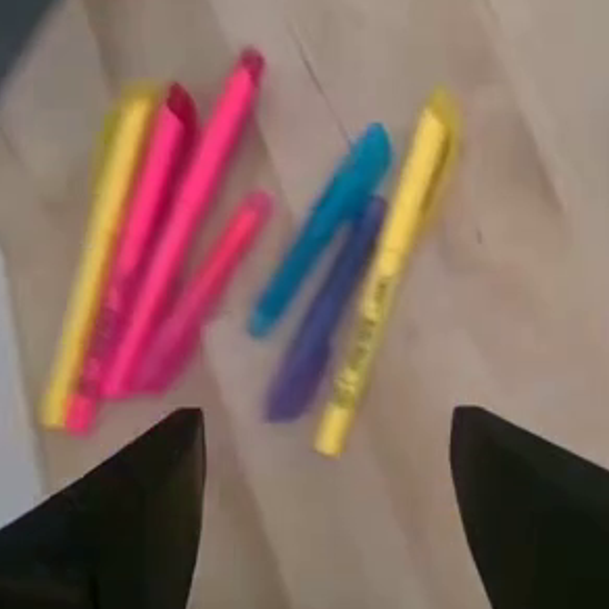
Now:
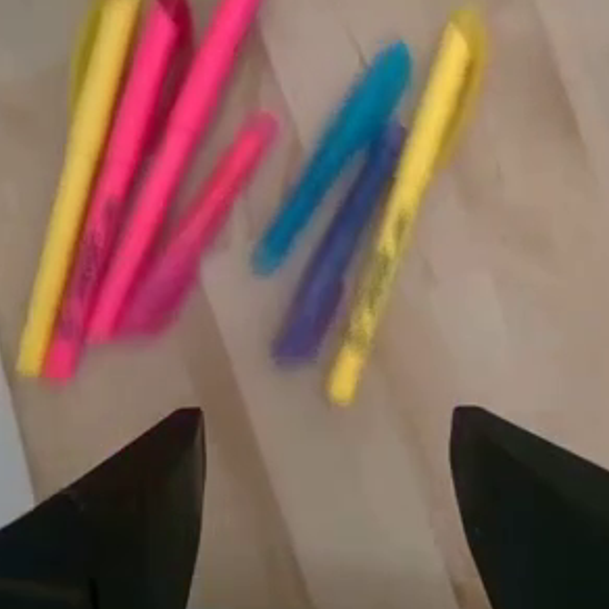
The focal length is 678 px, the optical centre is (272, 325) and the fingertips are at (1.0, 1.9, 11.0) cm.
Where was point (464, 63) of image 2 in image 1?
[439, 139]
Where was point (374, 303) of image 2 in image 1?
[358, 361]
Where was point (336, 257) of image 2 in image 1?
[324, 318]
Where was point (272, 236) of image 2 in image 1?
[267, 301]
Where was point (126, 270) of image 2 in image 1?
[137, 333]
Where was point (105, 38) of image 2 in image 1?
[122, 137]
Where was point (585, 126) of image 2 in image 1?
[562, 191]
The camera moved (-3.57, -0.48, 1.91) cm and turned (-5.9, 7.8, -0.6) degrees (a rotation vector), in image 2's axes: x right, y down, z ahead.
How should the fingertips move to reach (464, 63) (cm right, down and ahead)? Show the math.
Same point in image 1: (439, 139)
Lens distortion: small
Corrected for the turn = (439, 139) rotated by (5.9, -7.8, 0.6) degrees = (350, 68)
Shift in x = 350 - 464 = -114 px
Pixels from centre = 350 - 272 = 78 px
Depth = (focal length × move right - pixels from centre × move ahead) / shift = (678 × (-3.57) - 78 × 1.91) / (-114) = (-2420.46 - 148.98) / (-114) = -2569.44 / (-114) = 22.5 cm
Right of the camera = (x - centre x) × depth / focal length = (464 - 272) × 22.5 / 678 = 6.4 cm
Down from the camera = (y - centre y) × depth / focal length = (63 - 325) × 22.5 / 678 = -8.7 cm
Offset = (right, down, depth) - fingertips = (6.4, -8.7, 22.5) - (1.0, 1.9, 11.0) = (5.4, -10.6, 11.5) cm
Is that point where the fingertips would close? no
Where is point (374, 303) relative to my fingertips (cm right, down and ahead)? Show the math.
Same point in image 1: (358, 361)
Lens distortion: small
Corrected for the turn = (358, 361) rotated by (5.9, -7.8, 0.6) degrees = (265, 291)
Shift in x = 265 - 374 = -109 px
Pixels from centre = 265 - 272 = -7 px
Depth = (focal length × move right - pixels from centre × move ahead) / shift = (678 × (-3.57) - (-7) × 1.91) / (-109) = (-2420.46 - (-13.37)) / (-109) = -2407.09 / (-109) = 22.1 cm
Right of the camera = (x - centre x) × depth / focal length = (374 - 272) × 22.1 / 678 = 3.3 cm
Down from the camera = (y - centre y) × depth / focal length = (303 - 325) × 22.1 / 678 = -0.7 cm
Offset = (right, down, depth) - fingertips = (3.3, -0.7, 22.1) - (1.0, 1.9, 11.0) = (2.3, -2.6, 11.1) cm
Is that point where the fingertips would close? no
